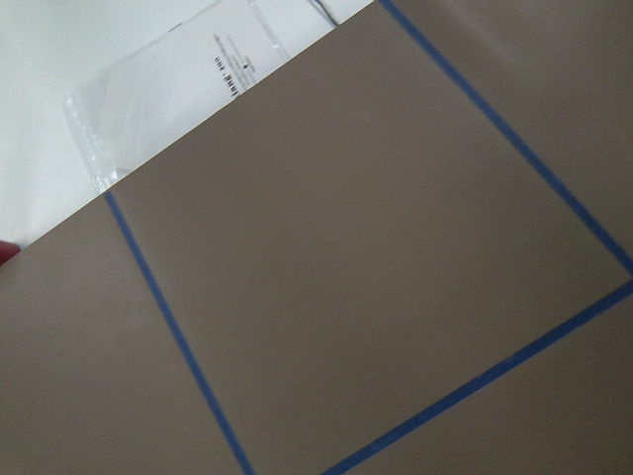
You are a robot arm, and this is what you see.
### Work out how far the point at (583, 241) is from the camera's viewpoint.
41.4 centimeters.

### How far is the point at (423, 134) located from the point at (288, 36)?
30.5 centimeters.

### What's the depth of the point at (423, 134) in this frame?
47.5 centimeters.

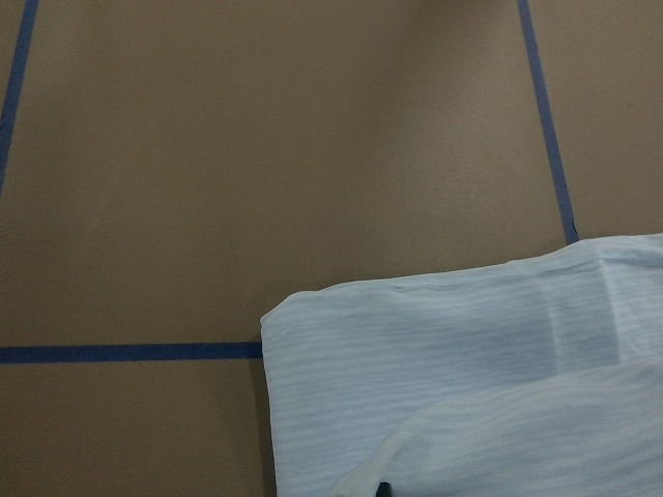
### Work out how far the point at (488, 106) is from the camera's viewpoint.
37.6 centimeters.

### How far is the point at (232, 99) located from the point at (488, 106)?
19.7 centimeters.

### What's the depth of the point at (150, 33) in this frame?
36.9 centimeters.

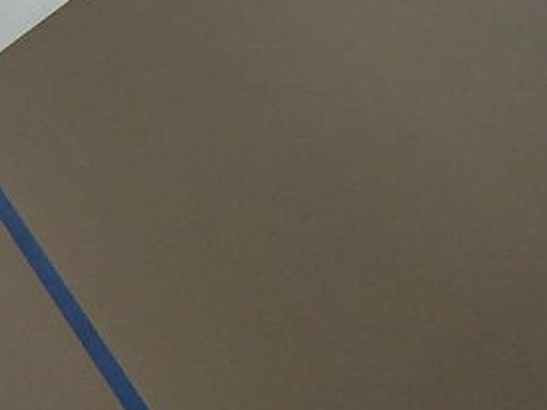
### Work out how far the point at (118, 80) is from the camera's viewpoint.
54.2 centimeters.

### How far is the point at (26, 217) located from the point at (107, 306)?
7.7 centimeters.

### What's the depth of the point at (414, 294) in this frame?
45.5 centimeters.

